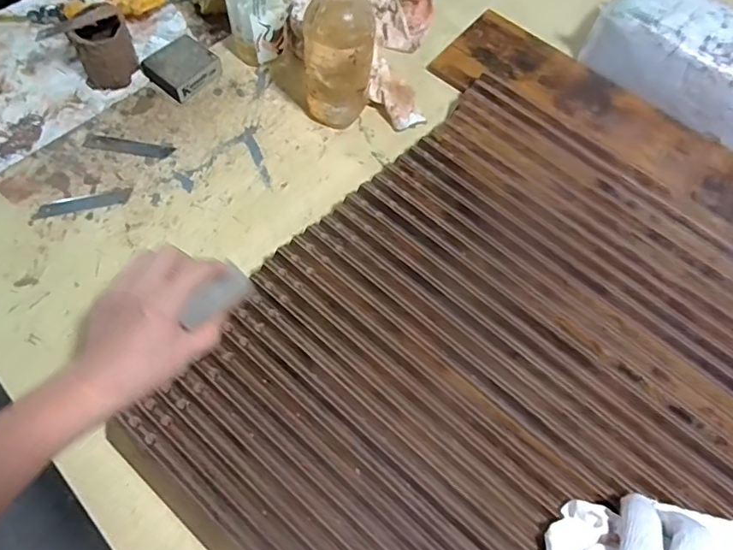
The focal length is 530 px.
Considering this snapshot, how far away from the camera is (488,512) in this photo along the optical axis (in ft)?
1.461

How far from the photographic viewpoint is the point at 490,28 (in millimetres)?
700

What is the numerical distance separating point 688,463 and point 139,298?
0.473 metres

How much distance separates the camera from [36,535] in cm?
118.6

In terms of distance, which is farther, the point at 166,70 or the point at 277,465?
the point at 166,70

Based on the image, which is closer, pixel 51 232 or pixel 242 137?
pixel 51 232

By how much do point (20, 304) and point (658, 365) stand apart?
60.9cm

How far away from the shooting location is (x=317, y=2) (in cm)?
48.8

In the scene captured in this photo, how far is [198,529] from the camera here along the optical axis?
0.420m

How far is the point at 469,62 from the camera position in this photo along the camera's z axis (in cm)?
66.9

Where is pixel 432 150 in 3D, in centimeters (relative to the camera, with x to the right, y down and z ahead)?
(7.1, -13.8, 57.8)

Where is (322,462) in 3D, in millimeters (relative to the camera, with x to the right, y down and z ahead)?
(-37, 152, 447)

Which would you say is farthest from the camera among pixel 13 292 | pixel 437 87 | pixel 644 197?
pixel 437 87

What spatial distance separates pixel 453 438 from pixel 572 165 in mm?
323

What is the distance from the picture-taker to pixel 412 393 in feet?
1.549

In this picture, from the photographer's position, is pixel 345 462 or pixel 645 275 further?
pixel 645 275

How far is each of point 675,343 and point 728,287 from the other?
89 millimetres

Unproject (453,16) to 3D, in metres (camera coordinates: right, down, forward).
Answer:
(0.119, -0.355, 0.712)

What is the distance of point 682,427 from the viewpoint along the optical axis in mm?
488

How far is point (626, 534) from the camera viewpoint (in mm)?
404

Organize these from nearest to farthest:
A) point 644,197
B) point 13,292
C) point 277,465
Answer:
1. point 277,465
2. point 13,292
3. point 644,197

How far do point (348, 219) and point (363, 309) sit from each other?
9.7 cm

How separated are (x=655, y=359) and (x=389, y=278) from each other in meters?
0.253
